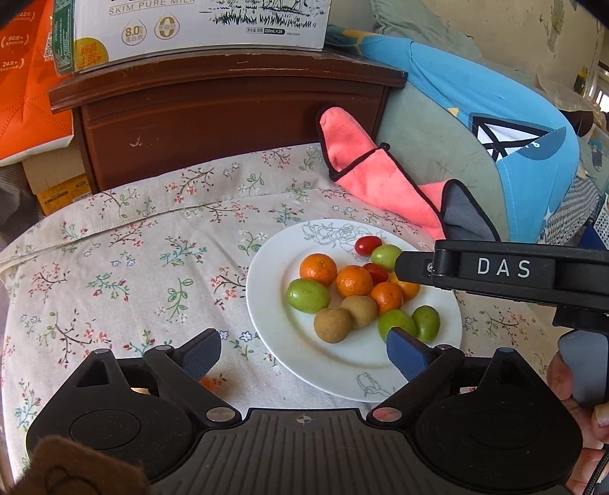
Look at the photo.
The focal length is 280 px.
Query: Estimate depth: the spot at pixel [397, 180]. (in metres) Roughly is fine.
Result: Maybe 0.39 m.
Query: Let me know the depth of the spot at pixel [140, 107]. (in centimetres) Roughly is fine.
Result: 25 cm, roughly.
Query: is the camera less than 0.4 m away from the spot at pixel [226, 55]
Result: yes
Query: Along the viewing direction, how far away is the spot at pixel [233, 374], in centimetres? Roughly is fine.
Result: I'd say 20 cm.
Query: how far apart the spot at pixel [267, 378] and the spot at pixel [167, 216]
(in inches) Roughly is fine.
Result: 9 in
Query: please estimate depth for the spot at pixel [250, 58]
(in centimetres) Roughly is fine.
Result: The camera is 26 cm from the spot at pixel [250, 58].
